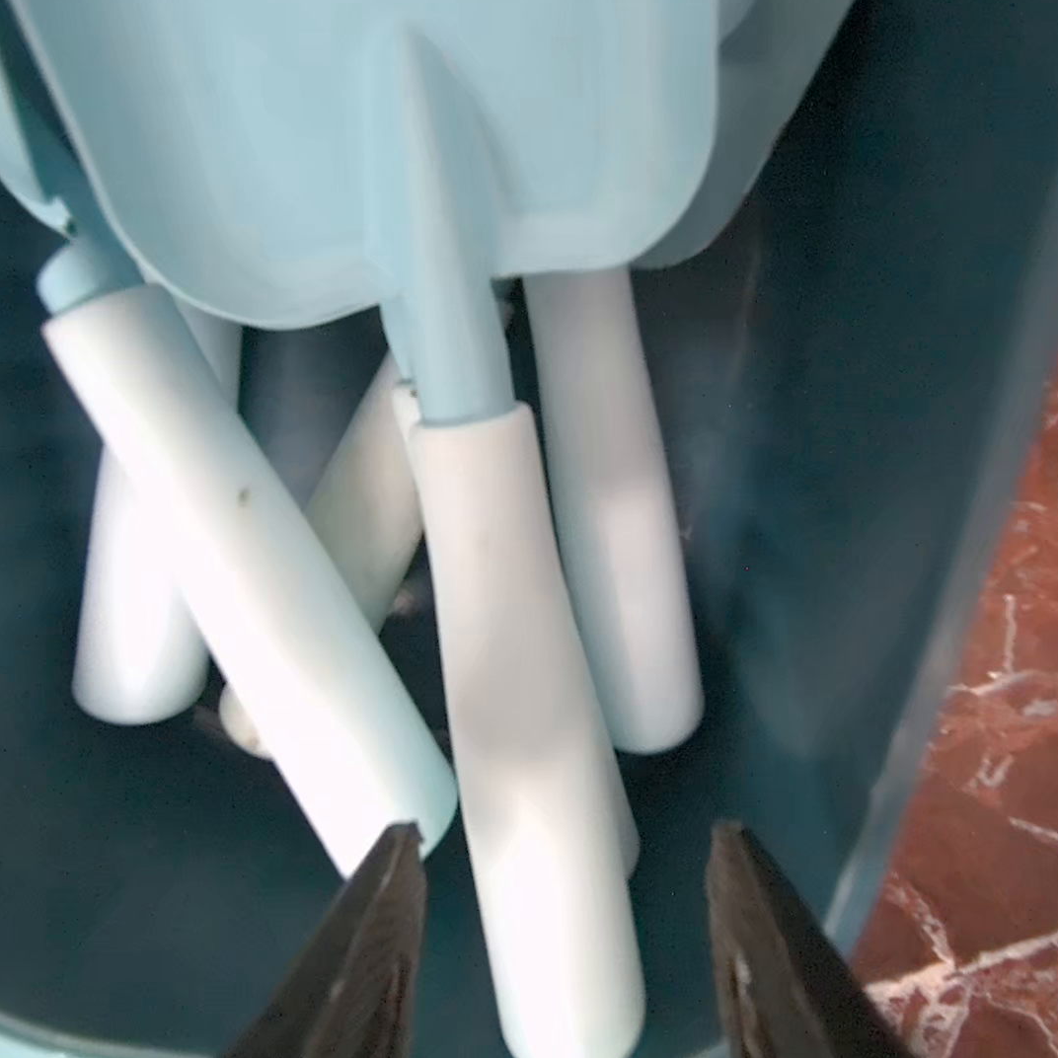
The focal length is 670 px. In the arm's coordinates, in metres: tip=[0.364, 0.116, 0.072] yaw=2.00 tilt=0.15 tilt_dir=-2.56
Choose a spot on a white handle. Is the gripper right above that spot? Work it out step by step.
White handle: pixel (516, 645)
Going straight down, the gripper lands at: (570, 818)
Gap right in the picture ≈ -0.008 m
Gap up in the picture ≈ 0.024 m
Picture right, in the arm's axes = (cos(yaw), sin(yaw)) = (cos(2.00), sin(2.00)) = (-0.416, 0.909)
Picture up, in the arm's axes = (-sin(yaw), cos(yaw)) = (-0.909, -0.416)
Move = gap right * picture right + gap up * picture up = -0.008 * (-0.416, 0.909) + 0.024 * (-0.909, -0.416) = (-0.018, -0.017) m
Goal = tip + move = (0.364, 0.116) + (-0.018, -0.017) = (0.346, 0.099) m
Length of the move = sqrt((-0.018)^2 + (-0.017)^2) = 0.025 m
Lined up (within 0.02 m)? 0.025 >= 0.02, so no
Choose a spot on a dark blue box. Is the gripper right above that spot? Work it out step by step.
Dark blue box: pixel (968, 389)
Going straight down, the gripper lands at: (570, 818)
Gap right in the picture ≈ 0.045 m
Gap up in the picture ≈ 0.063 m
Picture right, in the arm's axes = (cos(yaw), sin(yaw)) = (cos(2.00), sin(2.00)) = (-0.416, 0.909)
Picture up, in the arm's axes = (-sin(yaw), cos(yaw)) = (-0.909, -0.416)
Move = gap right * picture right + gap up * picture up = 0.045 * (-0.416, 0.909) + 0.063 * (-0.909, -0.416) = (-0.076, 0.015) m
Goal = tip + move = (0.364, 0.116) + (-0.076, 0.015) = (0.288, 0.131) m
Length of the move = sqrt((-0.076)^2 + 0.015^2) = 0.077 m
Lined up (within 0.02 m)? 0.077 >= 0.02, so no
